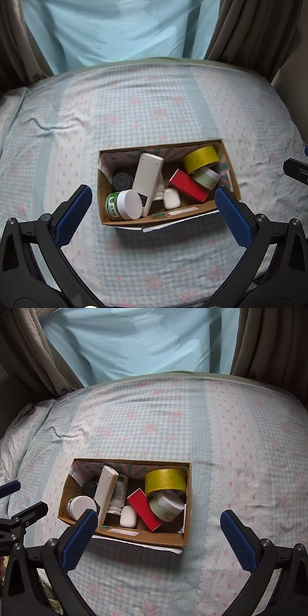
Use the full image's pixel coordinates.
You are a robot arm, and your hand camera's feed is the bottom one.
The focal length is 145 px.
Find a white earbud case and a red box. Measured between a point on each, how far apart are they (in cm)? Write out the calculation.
White earbud case: pixel (128, 516), depth ≈ 34.1 cm
Red box: pixel (144, 509), depth ≈ 32.7 cm
Difference in the image plane ≈ 4.9 cm
Depth difference = 34.1 - 32.7 = 1.4 cm
Total distance = √(difference in the image plane² + depth difference²) = √(4.9² + 1.4²) = 5.1 cm
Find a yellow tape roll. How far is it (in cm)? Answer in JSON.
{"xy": [166, 482], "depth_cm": 29.5}
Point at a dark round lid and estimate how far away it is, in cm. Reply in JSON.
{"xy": [89, 488], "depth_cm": 36.9}
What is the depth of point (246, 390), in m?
0.501
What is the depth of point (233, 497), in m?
0.341
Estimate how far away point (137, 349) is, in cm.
68.4
